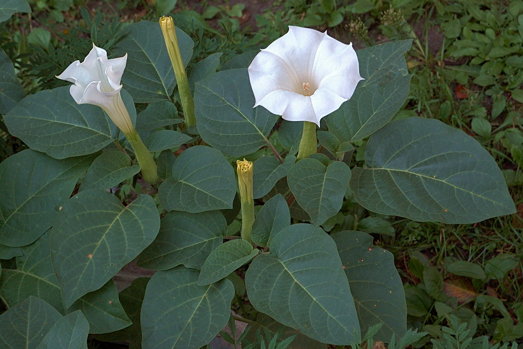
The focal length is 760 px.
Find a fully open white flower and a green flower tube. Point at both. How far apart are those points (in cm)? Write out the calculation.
Fully open white flower: at (304, 74), depth ≈ 96.3 cm
Green flower tube: at (178, 69), depth ≈ 103.6 cm
Gap across the image ≈ 16.8 cm
Depth gap = 103.6 - 96.3 = 7.3 cm
Distance = sqrt(gap across the image^2 + depth gap^2) = sqrt(16.8^2 + 7.3^2) = 18.3 cm
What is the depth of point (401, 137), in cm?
102.8
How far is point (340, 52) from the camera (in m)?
0.908
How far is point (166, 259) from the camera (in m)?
0.993
